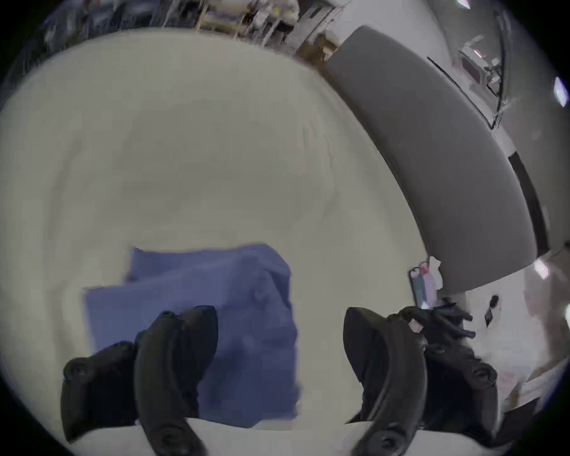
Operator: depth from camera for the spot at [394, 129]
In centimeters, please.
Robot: 61.3 cm
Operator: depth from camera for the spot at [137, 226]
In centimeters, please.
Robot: 16.3 cm
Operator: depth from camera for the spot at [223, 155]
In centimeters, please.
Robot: 26.2 cm
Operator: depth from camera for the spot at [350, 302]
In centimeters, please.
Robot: 27.6 cm
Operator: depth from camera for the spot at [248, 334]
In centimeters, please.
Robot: 18.3 cm
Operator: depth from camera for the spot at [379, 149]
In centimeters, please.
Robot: 69.7 cm
